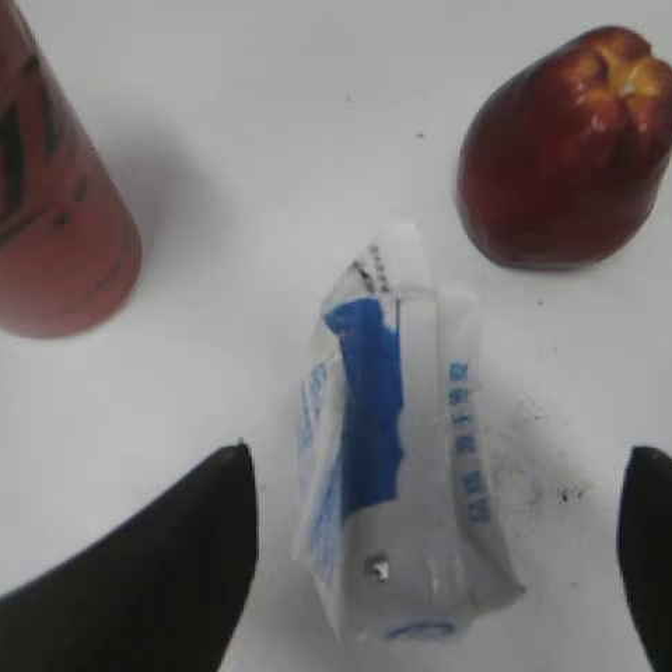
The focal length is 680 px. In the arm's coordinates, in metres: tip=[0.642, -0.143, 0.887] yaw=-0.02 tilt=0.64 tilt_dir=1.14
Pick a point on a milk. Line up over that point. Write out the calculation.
Milk: at (396, 478)
Where the gripper would land: (427, 500)
Offset right in the picture: about -0.006 m
Offset up in the picture: about 0.004 m
Picture right, in the arm's axes = (cos(yaw), sin(yaw)) = (cos(-0.02), sin(-0.02)) = (1.000, -0.020)
Picture up, in the arm's axes = (-sin(yaw), cos(yaw)) = (0.020, 1.000)
Move = offset right * picture right + offset up * picture up = -0.006 * (1.000, -0.020) + 0.004 * (0.020, 1.000) = (-0.006, 0.004) m
Target = tip + move = (0.642, -0.143) + (-0.006, 0.004) = (0.636, -0.139) m
Length of the move = sqrt((-0.006)^2 + 0.004^2) = 0.007 m
Lined up already (within 0.02 m)? 0.007 < 0.02, so yes
